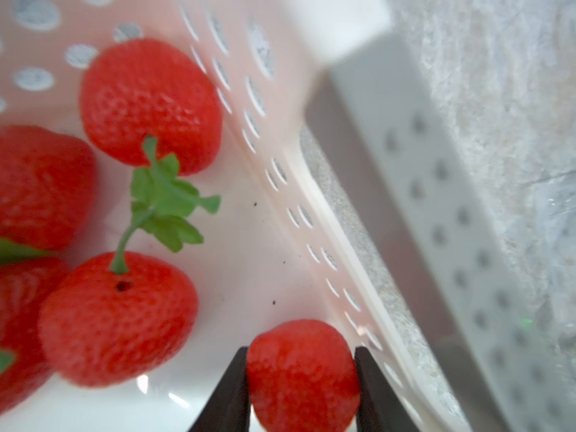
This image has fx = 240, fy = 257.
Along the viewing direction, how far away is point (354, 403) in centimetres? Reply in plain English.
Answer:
7.7 cm, roughly.
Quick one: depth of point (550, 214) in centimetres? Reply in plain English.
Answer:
About 13.0 cm.
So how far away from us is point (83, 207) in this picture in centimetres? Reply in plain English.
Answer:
It's roughly 8.3 cm from the lens.
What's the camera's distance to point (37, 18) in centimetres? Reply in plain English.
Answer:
The camera is 6.5 cm from point (37, 18).
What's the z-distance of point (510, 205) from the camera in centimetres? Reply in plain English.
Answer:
Around 12.7 cm.
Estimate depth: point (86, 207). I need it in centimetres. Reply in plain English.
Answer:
It's 8.4 cm away.
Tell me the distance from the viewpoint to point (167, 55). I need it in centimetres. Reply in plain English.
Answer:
7.0 cm from the camera.
